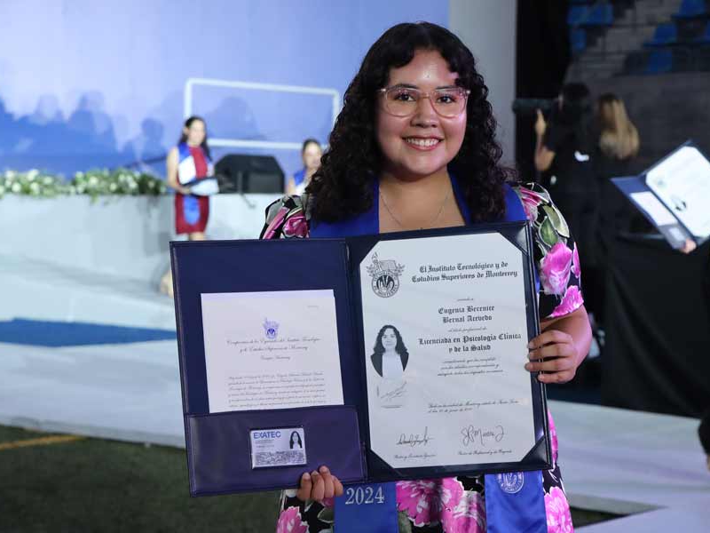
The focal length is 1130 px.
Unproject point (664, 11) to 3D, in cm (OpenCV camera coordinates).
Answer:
(314, -259, 1146)

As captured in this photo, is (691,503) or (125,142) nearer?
(691,503)

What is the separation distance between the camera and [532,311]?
5.58 ft

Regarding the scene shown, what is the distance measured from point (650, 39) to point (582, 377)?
538 cm

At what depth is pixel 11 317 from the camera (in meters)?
10.7

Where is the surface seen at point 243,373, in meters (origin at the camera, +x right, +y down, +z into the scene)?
(-0.17, 0.16, 1.68)

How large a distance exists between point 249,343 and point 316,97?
13707mm

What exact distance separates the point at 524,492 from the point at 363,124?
68 centimetres

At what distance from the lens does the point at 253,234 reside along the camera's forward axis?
12828mm

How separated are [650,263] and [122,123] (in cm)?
1041

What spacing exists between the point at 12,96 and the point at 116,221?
410cm

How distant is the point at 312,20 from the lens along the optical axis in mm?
15387

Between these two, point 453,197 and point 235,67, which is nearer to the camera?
point 453,197

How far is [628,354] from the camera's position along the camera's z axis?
621cm

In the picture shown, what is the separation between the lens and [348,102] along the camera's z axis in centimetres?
197

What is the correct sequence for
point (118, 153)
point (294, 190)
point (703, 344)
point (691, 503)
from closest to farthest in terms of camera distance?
1. point (691, 503)
2. point (703, 344)
3. point (294, 190)
4. point (118, 153)

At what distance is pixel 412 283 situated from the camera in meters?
1.70

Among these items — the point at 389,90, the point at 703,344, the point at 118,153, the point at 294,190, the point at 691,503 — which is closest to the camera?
the point at 389,90

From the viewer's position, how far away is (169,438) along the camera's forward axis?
5.56 metres

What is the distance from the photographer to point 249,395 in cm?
168

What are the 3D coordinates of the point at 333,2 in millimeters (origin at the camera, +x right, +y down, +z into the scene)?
(-295, -3578, 15264)

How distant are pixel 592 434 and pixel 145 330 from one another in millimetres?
5388
